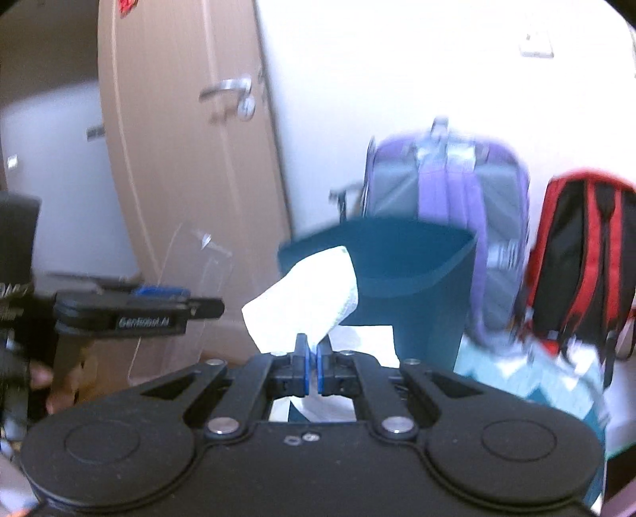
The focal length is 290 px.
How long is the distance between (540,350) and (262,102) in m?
0.869

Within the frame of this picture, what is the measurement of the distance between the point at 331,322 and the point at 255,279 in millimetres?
838

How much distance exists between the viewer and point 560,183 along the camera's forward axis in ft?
1.286

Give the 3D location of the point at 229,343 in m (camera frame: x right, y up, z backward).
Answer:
(-0.346, -0.308, -1.152)

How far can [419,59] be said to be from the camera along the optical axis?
0.501 metres

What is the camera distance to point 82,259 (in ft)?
5.609

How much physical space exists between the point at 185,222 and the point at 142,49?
678 mm

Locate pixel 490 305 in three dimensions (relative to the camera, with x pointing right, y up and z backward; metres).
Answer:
(0.340, -0.072, -0.489)

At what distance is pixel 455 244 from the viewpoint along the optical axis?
0.382 meters

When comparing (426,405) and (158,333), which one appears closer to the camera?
(426,405)

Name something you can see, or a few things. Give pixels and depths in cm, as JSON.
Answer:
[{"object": "crumpled white paper", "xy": [306, 302], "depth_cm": 13.7}]

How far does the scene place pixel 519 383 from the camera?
16.07 inches

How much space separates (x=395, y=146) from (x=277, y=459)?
520 millimetres

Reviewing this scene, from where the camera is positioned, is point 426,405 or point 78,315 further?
point 78,315

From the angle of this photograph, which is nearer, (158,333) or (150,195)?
(158,333)

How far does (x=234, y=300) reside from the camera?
40.49 inches

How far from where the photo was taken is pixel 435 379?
8.0 cm

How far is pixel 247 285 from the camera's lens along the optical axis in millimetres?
971
